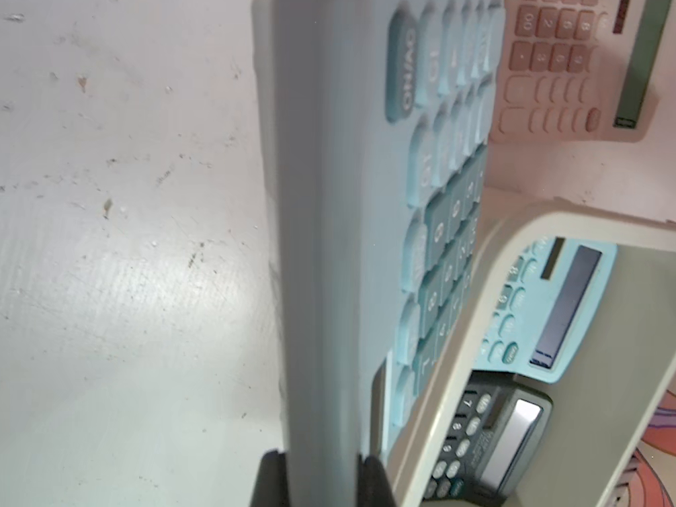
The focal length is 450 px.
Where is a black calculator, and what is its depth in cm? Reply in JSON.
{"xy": [504, 411], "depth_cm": 38.1}
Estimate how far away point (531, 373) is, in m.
0.37
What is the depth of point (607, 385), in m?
0.38
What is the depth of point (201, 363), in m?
0.31
